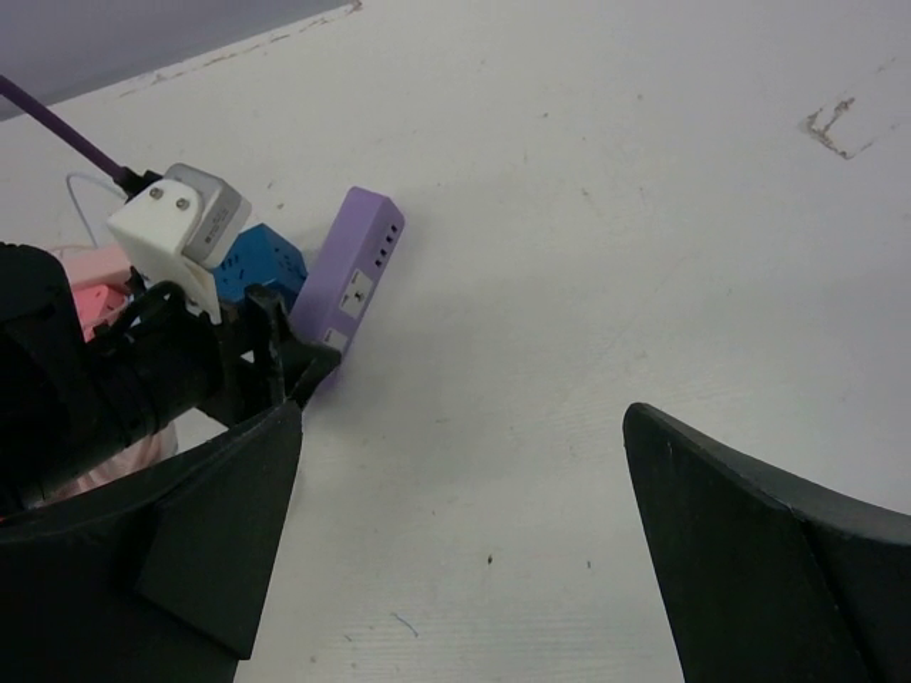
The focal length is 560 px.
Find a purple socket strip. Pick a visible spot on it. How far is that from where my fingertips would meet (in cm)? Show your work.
Where the fingertips would meet: at (461, 417), depth ≈ 14.9 cm
Purple socket strip: at (333, 299), depth ≈ 41.1 cm
Forward = object depth - fingertip depth = 41.1 - 14.9 = 26.2 cm
Right of the fingertips ≈ -9.6 cm
Down from the fingertips ≈ -5.5 cm
Total distance = √(forward² + right² + down²) = √(26.2² + (-9.6)² + (-5.5)²) = 28.4 cm
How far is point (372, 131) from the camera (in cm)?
50.1
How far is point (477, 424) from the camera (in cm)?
41.0
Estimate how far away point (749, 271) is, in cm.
38.6
